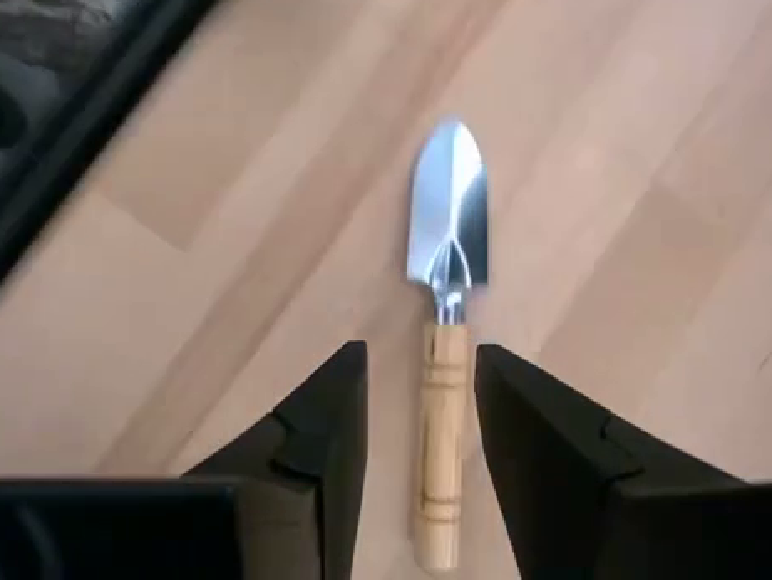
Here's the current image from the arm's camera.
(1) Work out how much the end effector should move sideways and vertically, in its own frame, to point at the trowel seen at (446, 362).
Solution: 1.7 centimeters to the right, 5.3 centimeters down
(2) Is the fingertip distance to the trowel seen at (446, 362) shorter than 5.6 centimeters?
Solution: no
